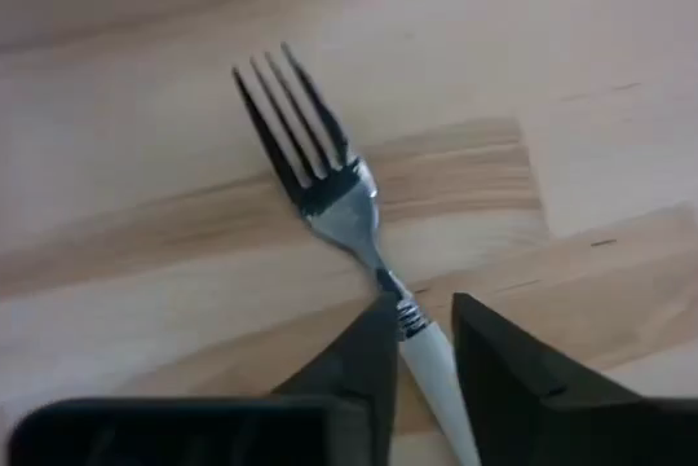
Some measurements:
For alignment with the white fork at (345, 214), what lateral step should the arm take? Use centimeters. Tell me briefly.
Should be 2.2 cm to the left.
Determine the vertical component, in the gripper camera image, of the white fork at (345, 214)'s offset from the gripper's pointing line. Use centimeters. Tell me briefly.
2.0 cm up relative to the gripper axis.
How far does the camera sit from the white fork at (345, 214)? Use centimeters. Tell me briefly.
Roughly 12.0 cm.
